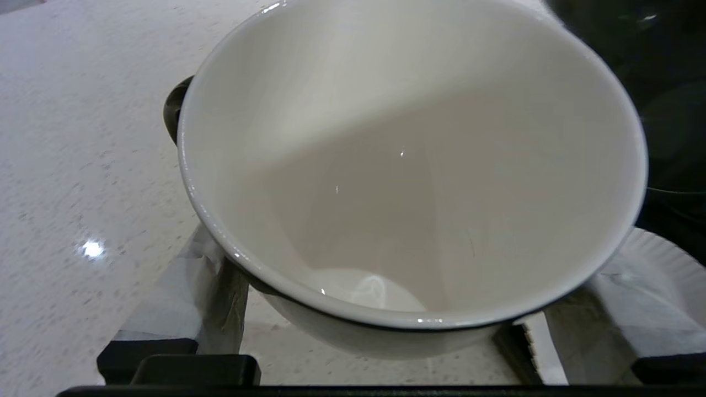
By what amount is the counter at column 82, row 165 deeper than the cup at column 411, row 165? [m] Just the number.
0.131
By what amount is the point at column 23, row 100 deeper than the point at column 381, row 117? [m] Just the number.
0.183
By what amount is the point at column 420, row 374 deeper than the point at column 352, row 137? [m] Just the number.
0.053
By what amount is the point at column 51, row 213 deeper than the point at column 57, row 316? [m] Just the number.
0.038
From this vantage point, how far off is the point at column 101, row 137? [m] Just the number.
0.282
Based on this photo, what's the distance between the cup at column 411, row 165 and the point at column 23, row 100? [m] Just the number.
0.367
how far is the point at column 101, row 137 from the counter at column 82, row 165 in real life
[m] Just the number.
0.029
